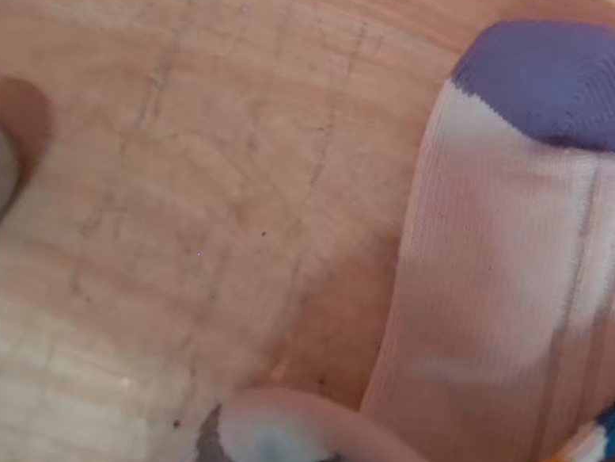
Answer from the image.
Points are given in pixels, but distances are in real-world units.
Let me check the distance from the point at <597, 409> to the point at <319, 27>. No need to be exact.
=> Straight line: 0.13 m.
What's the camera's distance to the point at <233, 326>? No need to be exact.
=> Maybe 0.15 m.
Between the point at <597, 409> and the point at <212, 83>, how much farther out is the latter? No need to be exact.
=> Looks like 0.04 m.
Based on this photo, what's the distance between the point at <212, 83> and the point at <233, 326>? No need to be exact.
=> Straight line: 0.06 m.
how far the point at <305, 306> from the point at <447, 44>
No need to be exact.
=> Roughly 0.08 m in a straight line.
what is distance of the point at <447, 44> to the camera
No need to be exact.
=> Depth: 0.16 m.
